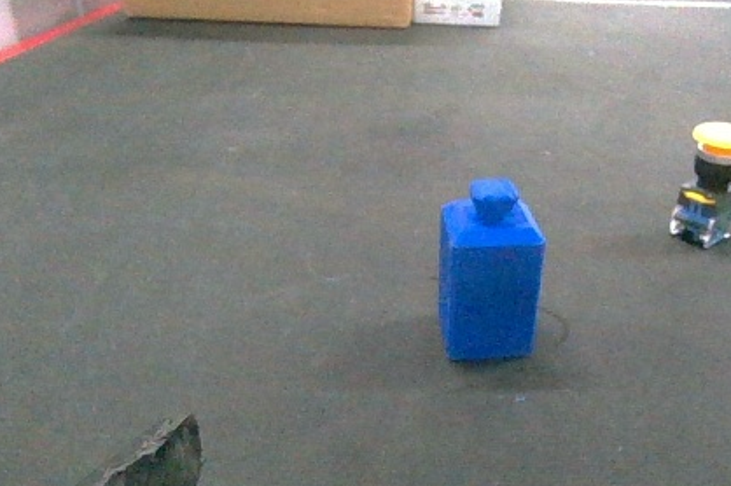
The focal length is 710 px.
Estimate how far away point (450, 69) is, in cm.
90.4
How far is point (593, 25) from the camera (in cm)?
119.5
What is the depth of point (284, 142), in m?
0.660
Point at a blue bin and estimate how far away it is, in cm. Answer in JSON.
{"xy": [492, 240], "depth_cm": 34.2}
